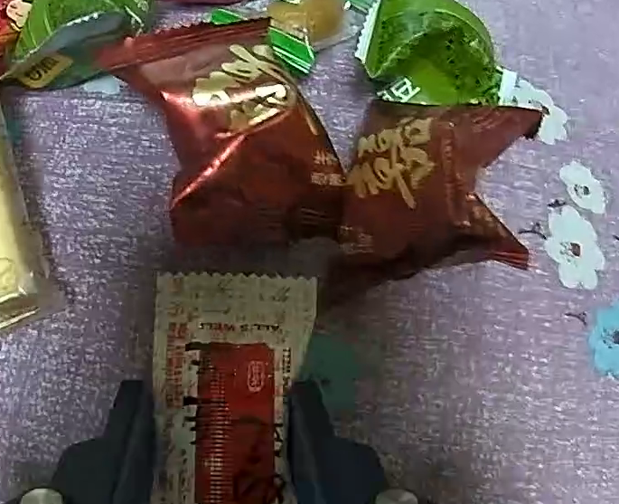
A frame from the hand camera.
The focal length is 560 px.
**Would you say the surface at [560, 67] sits under 3 inches away from the camera?**
no

**How do the surface at [286, 271] and the surface at [14, 279] compare, which is closer to the camera?**
The surface at [14, 279] is nearer.

**From where the camera stands, is the surface at [442, 318] or the surface at [239, 427] closer?**
Looks like the surface at [239, 427].

**Can you measure the surface at [314, 243] to the surface at [524, 237]?**
About 2.5 inches apart.

**Tell me how far it is between the surface at [560, 67] and the surface at [239, 427].**
Roughly 6.7 inches in a straight line.

**I'd like the distance from the camera to the surface at [314, 243].**
Its depth is about 5.6 inches.

